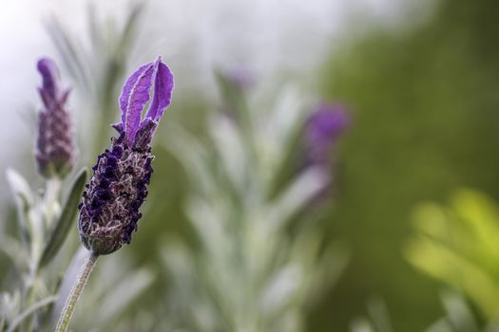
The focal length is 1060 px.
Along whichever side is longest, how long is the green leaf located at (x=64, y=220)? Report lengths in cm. 2.6 cm
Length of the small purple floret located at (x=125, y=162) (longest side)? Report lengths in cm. 4.2 cm
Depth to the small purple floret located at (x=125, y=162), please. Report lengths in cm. 21.7 cm
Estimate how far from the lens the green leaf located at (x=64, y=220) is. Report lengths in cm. 25.7 cm
